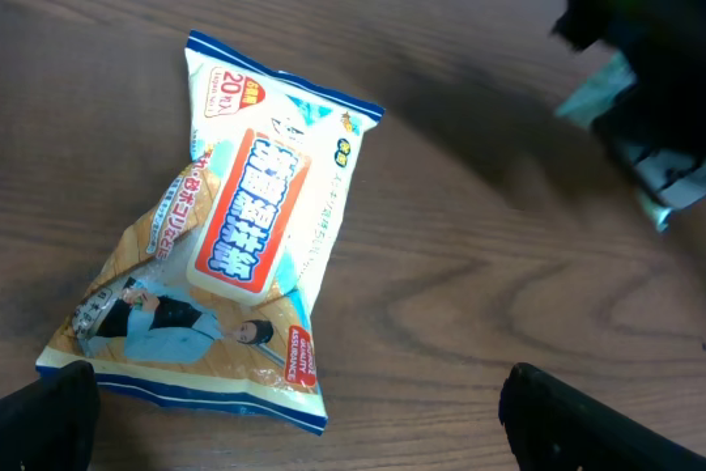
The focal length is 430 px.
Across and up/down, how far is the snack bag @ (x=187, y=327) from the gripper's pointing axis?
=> left by 0.052 m, down by 0.057 m
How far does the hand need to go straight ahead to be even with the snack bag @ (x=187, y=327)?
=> 0.093 m
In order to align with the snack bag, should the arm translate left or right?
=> left
